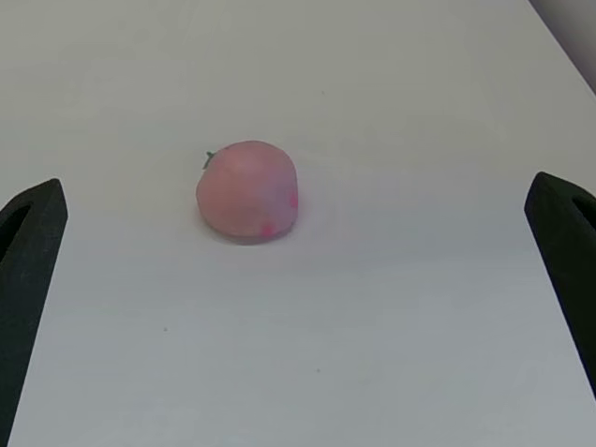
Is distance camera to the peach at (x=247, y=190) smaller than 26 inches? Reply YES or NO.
YES
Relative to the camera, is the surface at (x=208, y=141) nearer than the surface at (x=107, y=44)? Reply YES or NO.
YES
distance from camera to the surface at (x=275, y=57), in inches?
20.7
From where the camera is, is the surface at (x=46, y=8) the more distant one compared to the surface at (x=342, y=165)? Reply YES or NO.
YES
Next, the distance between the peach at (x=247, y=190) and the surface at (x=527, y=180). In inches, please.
7.8
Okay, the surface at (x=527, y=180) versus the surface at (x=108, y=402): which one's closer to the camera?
surface at (x=108, y=402)
